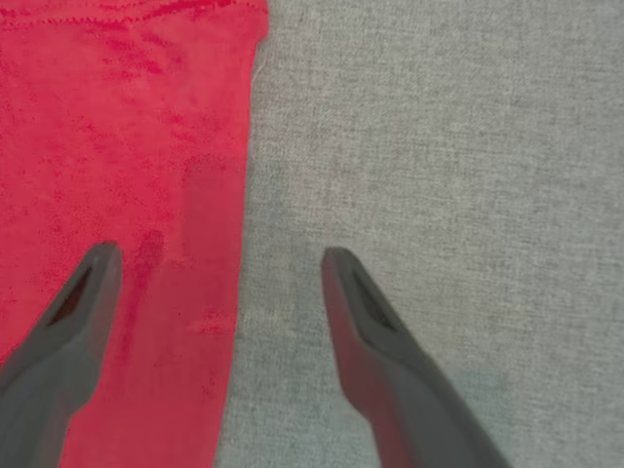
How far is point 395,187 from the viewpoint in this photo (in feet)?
0.508

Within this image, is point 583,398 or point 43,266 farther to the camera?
point 583,398

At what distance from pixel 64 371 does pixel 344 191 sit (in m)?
0.100

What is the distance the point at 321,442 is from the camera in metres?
0.153

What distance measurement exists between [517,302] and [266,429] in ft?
0.263

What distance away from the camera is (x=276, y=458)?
152 mm

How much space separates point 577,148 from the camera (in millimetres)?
162

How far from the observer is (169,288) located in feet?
0.480

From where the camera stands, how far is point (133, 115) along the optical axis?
14.7 cm

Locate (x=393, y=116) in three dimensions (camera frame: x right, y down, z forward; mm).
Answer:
(24, -35, 159)

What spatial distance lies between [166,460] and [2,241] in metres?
0.082

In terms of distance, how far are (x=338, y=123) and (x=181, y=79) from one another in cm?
5.0

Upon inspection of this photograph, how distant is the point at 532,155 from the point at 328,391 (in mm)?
89

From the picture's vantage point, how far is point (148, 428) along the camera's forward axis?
0.146 meters

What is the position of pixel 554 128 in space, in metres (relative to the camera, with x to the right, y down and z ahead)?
(0.069, -0.031, 0.163)

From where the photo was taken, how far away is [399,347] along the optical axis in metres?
0.085

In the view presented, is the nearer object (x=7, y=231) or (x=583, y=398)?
(x=7, y=231)

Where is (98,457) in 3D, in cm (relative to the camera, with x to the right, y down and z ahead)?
(-6.3, 6.7, 14.2)

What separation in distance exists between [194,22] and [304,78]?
0.127 ft

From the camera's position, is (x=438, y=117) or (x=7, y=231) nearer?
(x=7, y=231)

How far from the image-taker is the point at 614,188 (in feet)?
0.527
